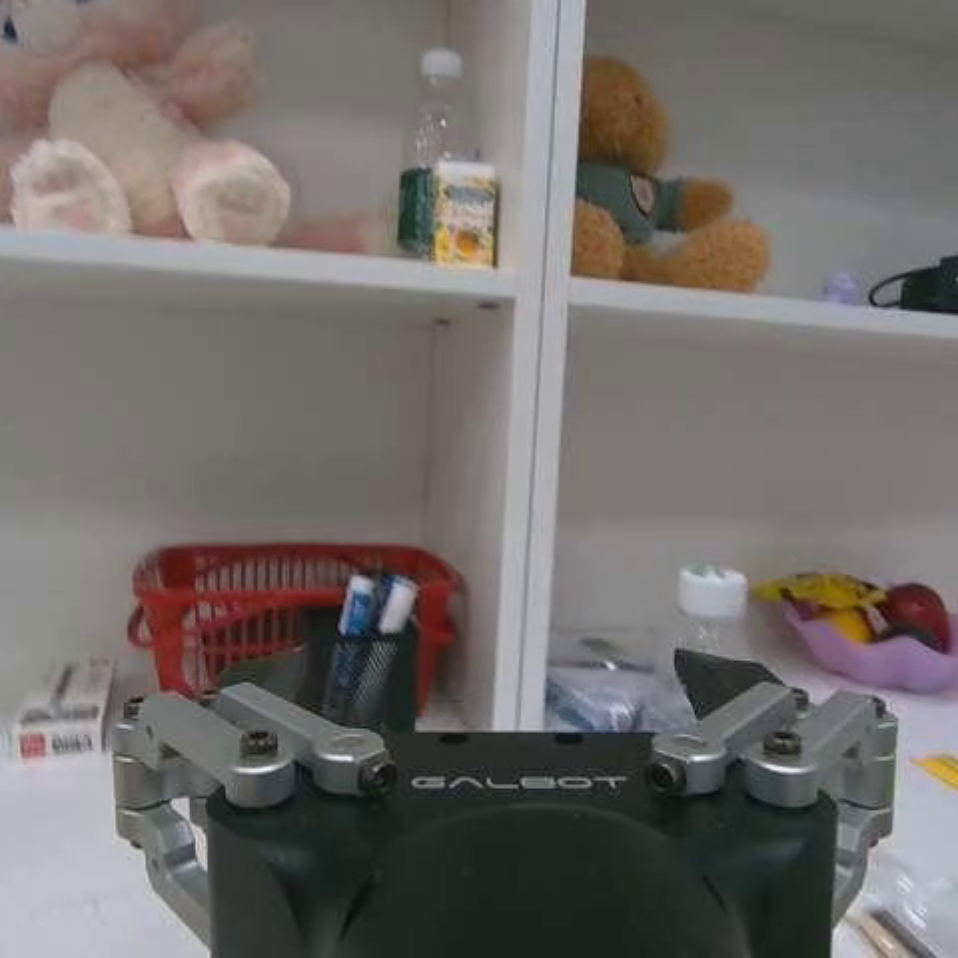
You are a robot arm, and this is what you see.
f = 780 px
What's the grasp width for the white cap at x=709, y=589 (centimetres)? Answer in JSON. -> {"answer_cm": 3.5}
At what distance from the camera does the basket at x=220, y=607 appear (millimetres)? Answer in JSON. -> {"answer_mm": 567}
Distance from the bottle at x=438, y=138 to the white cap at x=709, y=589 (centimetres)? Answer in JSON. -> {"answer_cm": 40.6}
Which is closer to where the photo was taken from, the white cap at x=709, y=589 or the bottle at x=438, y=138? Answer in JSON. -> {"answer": "white cap"}
